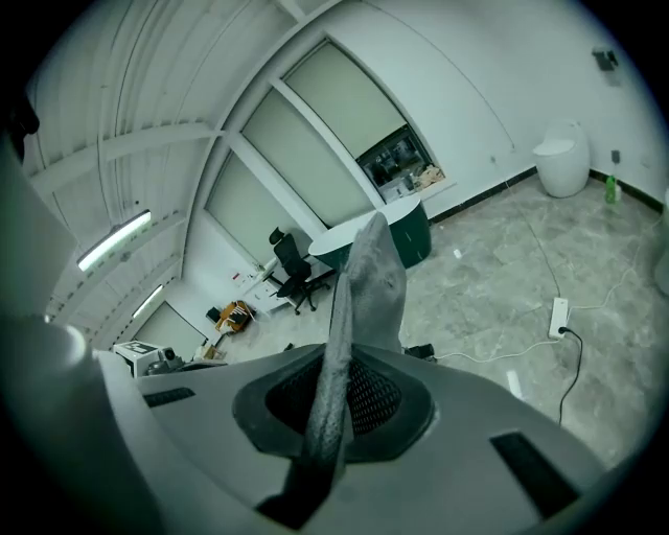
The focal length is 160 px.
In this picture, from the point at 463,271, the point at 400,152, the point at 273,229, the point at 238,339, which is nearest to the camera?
the point at 463,271

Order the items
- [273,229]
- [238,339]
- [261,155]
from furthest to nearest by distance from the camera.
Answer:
1. [238,339]
2. [273,229]
3. [261,155]

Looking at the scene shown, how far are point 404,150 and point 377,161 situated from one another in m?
0.331

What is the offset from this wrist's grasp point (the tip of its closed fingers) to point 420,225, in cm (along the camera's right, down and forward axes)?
(73.6, -40.7, 111.5)

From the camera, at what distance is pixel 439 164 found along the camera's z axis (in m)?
1.309

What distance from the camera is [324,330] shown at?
5.364ft

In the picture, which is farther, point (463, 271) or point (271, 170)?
point (271, 170)

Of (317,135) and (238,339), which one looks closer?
(317,135)

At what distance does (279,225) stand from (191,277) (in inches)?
171.78

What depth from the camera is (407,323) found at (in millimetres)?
1056

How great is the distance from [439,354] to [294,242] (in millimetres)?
2127

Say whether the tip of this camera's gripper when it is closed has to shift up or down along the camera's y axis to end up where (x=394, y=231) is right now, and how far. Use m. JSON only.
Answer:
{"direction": "up", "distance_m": 0.343}

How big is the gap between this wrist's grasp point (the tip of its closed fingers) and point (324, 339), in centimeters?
158.3

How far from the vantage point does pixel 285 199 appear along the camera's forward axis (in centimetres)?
202.0

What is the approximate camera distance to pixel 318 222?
2240 millimetres

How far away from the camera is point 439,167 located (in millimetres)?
1364

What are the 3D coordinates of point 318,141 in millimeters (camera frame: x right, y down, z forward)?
(-197, -1509, 1604)

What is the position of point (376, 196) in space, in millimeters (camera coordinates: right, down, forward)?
(502, -834, 1759)

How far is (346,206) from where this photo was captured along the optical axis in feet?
6.741

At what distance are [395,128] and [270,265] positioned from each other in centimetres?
260.1

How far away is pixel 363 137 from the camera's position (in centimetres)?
149.6

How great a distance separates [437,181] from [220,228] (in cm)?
370.2

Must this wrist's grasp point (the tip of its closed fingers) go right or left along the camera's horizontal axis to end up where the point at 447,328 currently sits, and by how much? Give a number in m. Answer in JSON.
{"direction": "right", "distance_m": 0.704}

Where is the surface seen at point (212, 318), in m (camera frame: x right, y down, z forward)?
(-4.266, 1.796, 4.593)

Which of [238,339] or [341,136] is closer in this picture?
[341,136]

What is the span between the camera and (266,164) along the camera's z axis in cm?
184.1

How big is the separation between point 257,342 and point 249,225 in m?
2.148
